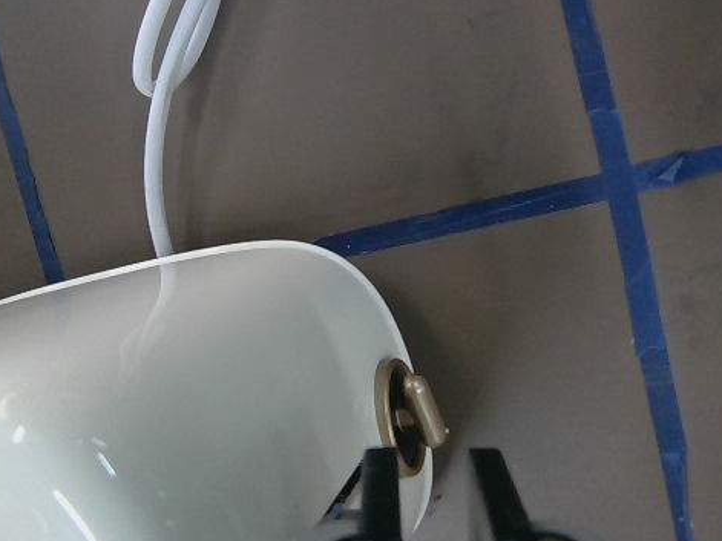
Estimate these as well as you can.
What distance separates point 397,62 from the camera? I need it in mm. Answer in JSON. -> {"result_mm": 257}
What distance separates point 475,478 from the camera? I need it in mm. Answer in JSON. -> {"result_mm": 148}
What distance separates point 77,290 from the camera? I need it in mm. Answer in JSON. -> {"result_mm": 275}
